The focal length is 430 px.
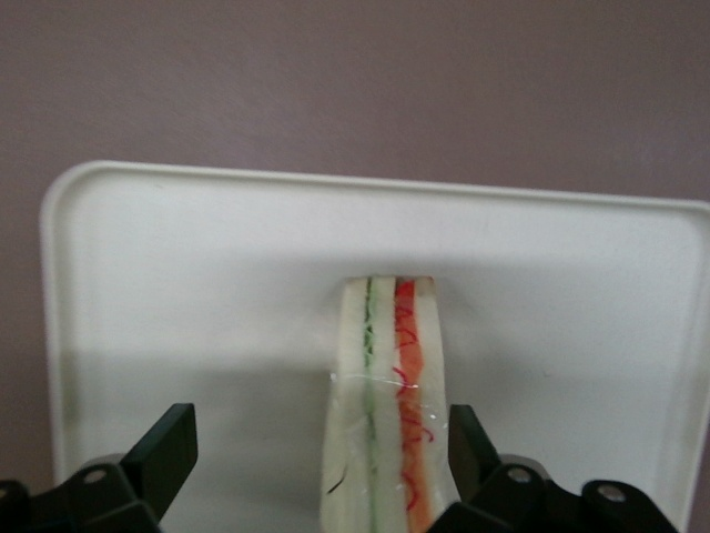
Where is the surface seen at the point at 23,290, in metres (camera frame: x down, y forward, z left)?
(0.010, 0.232, 0.182)

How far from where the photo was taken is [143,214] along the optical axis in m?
0.23

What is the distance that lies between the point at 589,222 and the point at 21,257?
1.027 feet

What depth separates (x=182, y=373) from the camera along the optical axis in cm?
24.3

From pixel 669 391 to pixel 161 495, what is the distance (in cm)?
28.6

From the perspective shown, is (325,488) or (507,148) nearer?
(325,488)

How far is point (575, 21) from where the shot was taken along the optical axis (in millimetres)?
225

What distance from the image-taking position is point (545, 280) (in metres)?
0.25

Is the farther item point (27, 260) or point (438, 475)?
point (27, 260)

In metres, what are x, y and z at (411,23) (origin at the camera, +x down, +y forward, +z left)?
(-0.128, 0.221, -0.027)

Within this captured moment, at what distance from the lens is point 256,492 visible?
0.846 feet

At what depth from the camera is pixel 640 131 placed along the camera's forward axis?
0.776ft

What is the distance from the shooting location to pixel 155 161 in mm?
225

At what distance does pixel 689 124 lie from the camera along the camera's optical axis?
0.779ft

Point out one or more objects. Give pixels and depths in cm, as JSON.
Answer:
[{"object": "sandwich", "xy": [388, 389], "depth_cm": 18.0}, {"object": "cream tray", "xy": [168, 279], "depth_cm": 23.4}]

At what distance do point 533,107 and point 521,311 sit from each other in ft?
0.37

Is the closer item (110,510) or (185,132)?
(110,510)

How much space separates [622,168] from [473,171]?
3.36 inches
